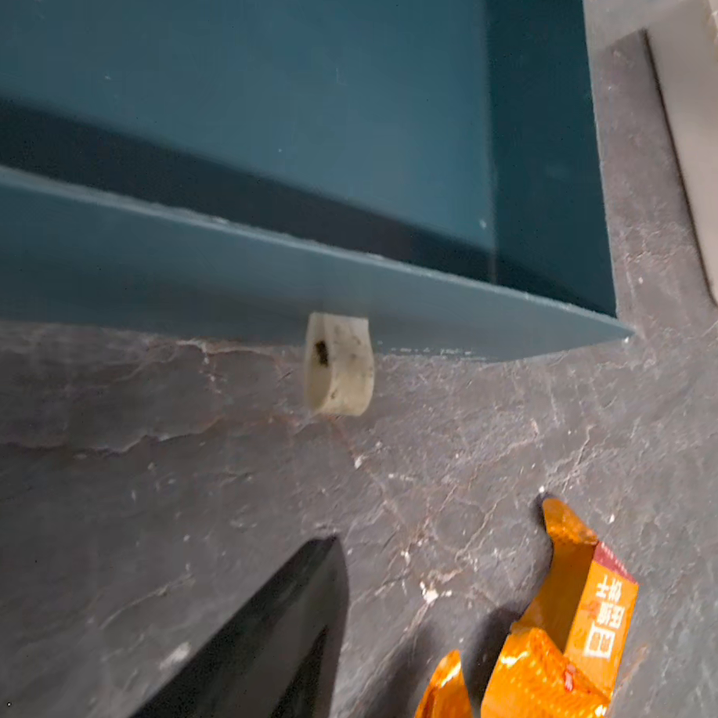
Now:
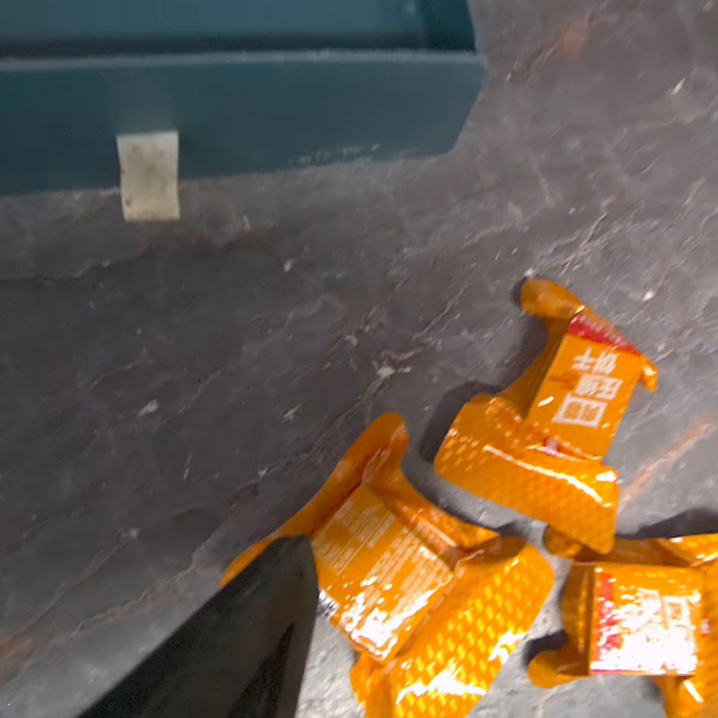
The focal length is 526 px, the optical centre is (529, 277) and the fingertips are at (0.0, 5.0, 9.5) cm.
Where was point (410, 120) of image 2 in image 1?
[520, 343]
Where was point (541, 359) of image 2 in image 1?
[553, 583]
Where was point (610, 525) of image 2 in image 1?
out of view
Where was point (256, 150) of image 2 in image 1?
[382, 338]
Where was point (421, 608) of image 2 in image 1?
out of view
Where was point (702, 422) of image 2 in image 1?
[642, 645]
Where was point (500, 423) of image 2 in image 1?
[534, 660]
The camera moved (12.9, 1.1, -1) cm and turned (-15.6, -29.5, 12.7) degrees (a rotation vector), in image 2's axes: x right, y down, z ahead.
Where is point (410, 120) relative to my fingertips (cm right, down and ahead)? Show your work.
Match in image 1: (520, 343)
Lens distortion: small
Corrected for the turn = (520, 343) rotated by (15.6, 29.5, -12.7) degrees = (815, 162)
Parallax in x = 815 − 410 = 405 px
Pixels from centre = 815 − 529 = 286 px
Depth = (focal length × move right − pixels from centre × move ahead) / parallax = (526 × 12.9 − 286 × (-1)) / 405 = (6785.4 − (-286)) / 405 = 7071.4 / 405 = 17.5 cm
Right of the camera ≈ -4.0 cm
Down from the camera ≈ -4.9 cm
From the fingertips = (right, down, depth) − fingertips = (-4.0, -4.9, 17.5) − (0.0, 5.0, 9.5) = (-4.0, -9.9, 8.0) cm
Between the fingers? no
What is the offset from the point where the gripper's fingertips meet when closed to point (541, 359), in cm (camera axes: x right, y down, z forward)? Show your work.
Match in image 1: (553, 583)
Lens distortion: small
Corrected for the turn = (553, 583) rotated by (15.6, 29.5, -12.7) degrees = (898, 408)
Parallax in x = 898 − 541 = 357 px
Pixels from centre = 898 − 529 = 369 px
Depth = (focal length × move right − pixels from centre × move ahead) / parallax = (526 × 12.9 − 369 × (-1)) / 357 = (6785.4 − (-369)) / 357 = 7154.4 / 357 = 20.0 cm
Right of the camera ≈ 0.4 cm
Down from the camera ≈ 2.9 cm
From the fingertips = (right, down, depth) − fingertips = (0.4, 2.9, 20.0) − (0.0, 5.0, 9.5) = (0.4, -2.1, 10.5) cm
Between the fingers? no
